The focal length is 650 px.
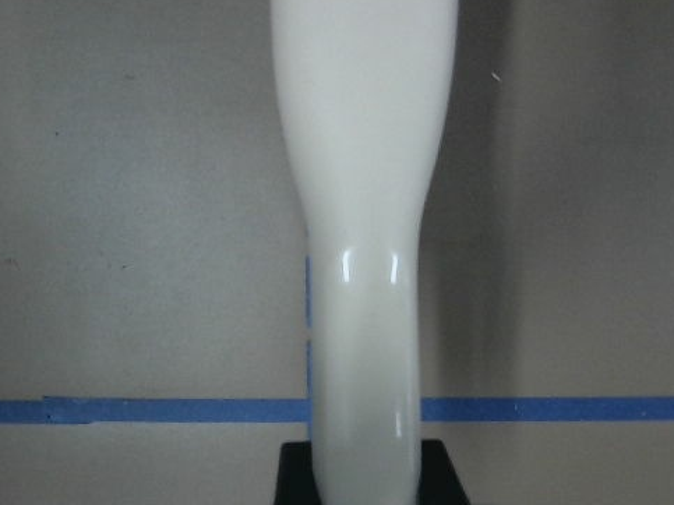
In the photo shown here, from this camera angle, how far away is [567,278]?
227 mm

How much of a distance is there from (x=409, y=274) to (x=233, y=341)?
108mm

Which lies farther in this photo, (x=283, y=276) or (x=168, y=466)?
(x=168, y=466)

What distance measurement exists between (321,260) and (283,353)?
0.100m

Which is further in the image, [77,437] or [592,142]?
[77,437]

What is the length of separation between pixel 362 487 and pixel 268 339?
102mm

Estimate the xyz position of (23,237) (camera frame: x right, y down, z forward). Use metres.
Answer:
(-0.108, -0.005, 0.219)

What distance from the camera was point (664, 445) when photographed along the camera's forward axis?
0.247 metres

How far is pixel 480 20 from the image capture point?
0.664 feet

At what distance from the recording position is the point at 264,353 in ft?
0.764

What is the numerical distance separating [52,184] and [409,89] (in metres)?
0.136

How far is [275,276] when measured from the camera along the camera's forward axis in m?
0.225

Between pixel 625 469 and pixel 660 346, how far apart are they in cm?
5.1

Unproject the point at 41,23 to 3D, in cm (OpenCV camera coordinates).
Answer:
(-9.3, -7.2, 19.9)

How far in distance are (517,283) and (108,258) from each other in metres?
0.142

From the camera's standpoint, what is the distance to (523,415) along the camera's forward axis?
242mm

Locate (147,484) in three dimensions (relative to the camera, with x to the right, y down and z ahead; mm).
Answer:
(-73, 90, 248)

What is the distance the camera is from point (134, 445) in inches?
9.55

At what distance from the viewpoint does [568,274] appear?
227 mm

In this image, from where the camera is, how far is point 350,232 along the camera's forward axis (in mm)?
137
